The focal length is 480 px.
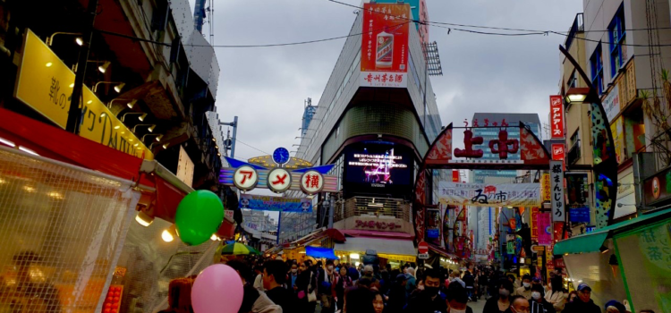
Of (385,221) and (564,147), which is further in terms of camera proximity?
(385,221)

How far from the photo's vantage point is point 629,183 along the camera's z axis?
52.1 feet

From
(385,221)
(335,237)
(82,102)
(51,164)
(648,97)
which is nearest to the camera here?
(51,164)

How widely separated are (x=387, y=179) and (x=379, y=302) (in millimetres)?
31303

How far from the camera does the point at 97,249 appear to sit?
10.7ft

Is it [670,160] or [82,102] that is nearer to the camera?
[82,102]

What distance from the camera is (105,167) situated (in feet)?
12.0

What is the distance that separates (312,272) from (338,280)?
4.12 feet

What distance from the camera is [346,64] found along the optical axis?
141 feet

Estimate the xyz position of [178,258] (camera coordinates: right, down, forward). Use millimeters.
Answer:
(-2532, 1638, 7746)

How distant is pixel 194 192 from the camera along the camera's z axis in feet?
16.4

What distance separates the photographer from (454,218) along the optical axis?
205ft

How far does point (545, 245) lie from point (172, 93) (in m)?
22.3

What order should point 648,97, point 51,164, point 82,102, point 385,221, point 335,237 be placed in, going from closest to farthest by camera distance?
point 51,164 → point 82,102 → point 648,97 → point 335,237 → point 385,221

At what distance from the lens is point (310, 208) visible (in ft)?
92.2

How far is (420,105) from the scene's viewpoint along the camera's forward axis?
42.0m

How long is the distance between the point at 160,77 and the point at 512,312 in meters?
11.0

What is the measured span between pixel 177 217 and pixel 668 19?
16.5 meters

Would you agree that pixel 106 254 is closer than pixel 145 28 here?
Yes

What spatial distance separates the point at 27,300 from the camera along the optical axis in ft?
9.77

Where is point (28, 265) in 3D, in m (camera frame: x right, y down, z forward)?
(-1.92, 0.68, 2.99)

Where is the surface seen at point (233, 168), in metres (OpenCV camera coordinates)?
(-5.59, 0.66, 26.44)

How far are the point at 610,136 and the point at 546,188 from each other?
41.6ft
